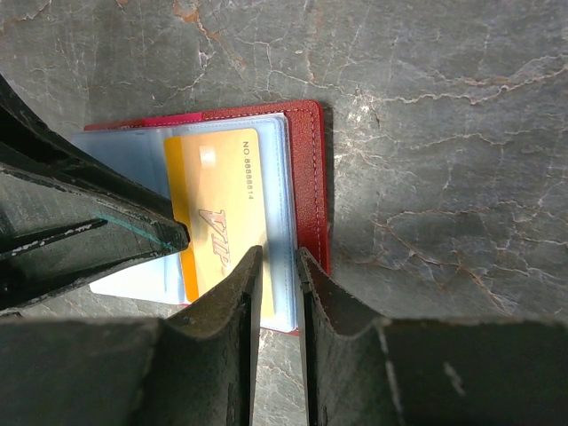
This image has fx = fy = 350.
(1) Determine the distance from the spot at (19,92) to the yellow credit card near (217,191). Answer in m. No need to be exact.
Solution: Estimated: 0.20 metres.
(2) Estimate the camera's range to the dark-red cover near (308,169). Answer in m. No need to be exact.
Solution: I'd estimate 0.14 metres.
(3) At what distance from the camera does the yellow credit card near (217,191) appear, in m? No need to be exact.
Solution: 0.16 metres.
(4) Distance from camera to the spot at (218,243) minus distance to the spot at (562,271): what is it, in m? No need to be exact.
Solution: Around 0.06 metres, I think.
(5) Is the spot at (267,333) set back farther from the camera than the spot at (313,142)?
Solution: Yes.
